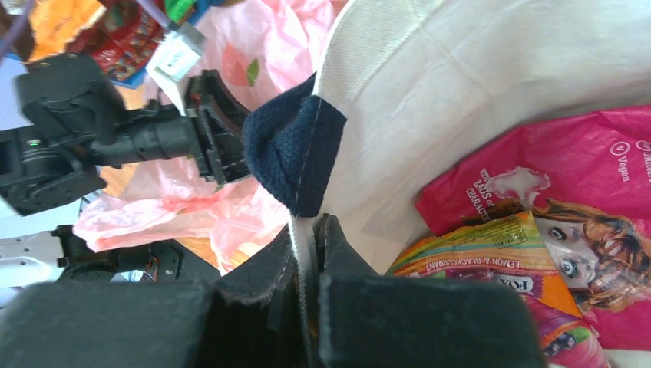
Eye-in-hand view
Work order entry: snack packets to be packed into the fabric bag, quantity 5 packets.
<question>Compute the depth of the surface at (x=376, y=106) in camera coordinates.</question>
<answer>Its depth is about 14.8 cm.</answer>
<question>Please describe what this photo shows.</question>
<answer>The photo shows an open white fabric bag holding colourful packets, with a black robotic gripper at the lower edge, another black mechanical device at the left, and crumpled pink plastic behind the bag.</answer>
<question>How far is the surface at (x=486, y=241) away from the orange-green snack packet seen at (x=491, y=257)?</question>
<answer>Somewhere around 1.0 cm.</answer>
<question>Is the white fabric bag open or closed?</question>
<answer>The white fabric bag is open, with packets visible inside it.</answer>
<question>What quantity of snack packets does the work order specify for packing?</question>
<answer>The work order specifies 5 packets.</answer>
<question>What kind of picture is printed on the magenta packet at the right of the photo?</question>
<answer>A cartoon-like face with large eyes</answer>
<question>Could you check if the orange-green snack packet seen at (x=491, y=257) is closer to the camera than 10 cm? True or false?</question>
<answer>False</answer>
